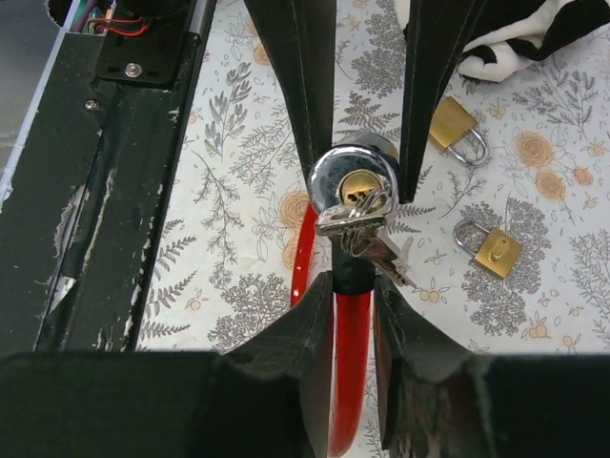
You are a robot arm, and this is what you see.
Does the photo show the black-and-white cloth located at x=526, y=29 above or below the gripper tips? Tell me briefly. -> In the photo, the black-and-white cloth located at x=526, y=29 is above the gripper tips.
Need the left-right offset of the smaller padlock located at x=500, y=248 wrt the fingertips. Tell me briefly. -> 125 millimetres to the right.
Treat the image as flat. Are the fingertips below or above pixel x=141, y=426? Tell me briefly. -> The fingertips appear above pixel x=141, y=426 in the image.
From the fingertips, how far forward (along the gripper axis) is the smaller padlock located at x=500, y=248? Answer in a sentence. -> I'd say 137 millimetres.
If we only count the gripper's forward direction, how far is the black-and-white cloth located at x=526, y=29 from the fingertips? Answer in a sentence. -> I'd say 318 millimetres.
